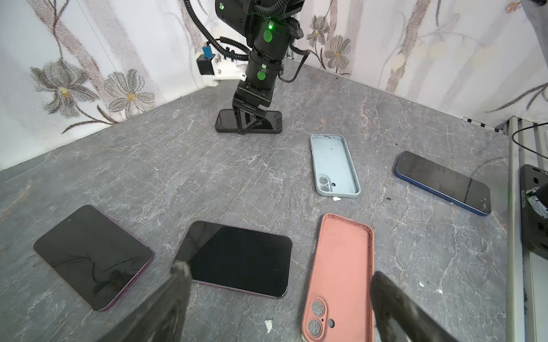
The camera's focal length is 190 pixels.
If the gripper closed right now aiming at the purple phone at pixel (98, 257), on which side of the gripper, from the camera's view, would the purple phone be left behind, right or left?
Answer:
left
The dark phone case at pixel (404, 177) lands on which side, left or right, if the image is flipped top-to-bottom?
Answer:
right
If the gripper needs to reach the purple phone, does it go right or left from the camera's viewpoint?
Answer:
left
